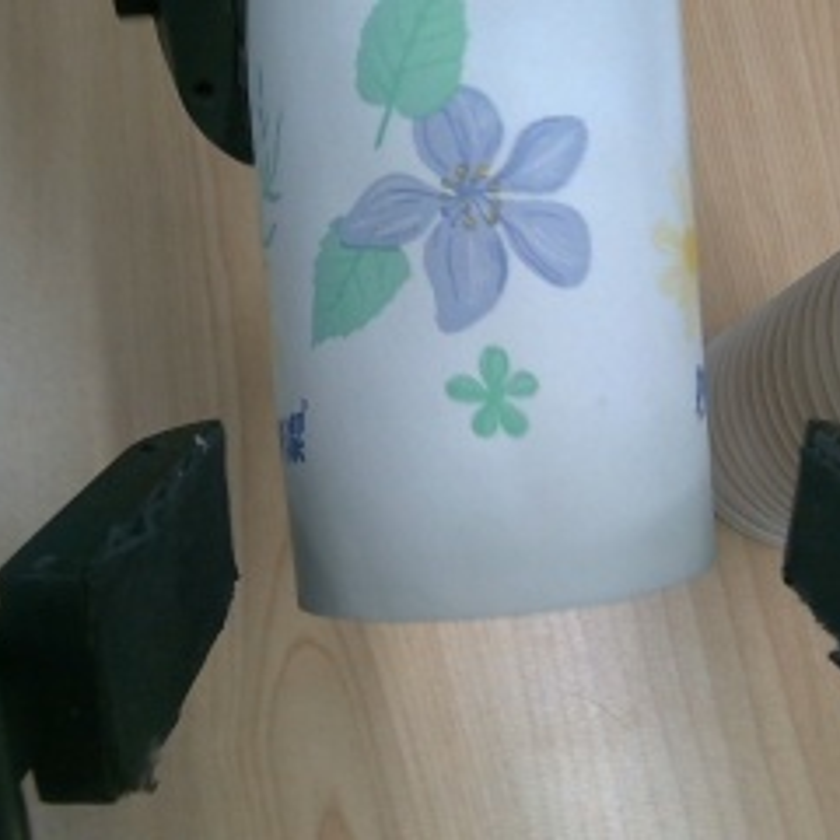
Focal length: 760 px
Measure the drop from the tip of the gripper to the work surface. 10.6 cm
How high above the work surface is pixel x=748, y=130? 0.0 cm
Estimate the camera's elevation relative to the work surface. 21.3 cm
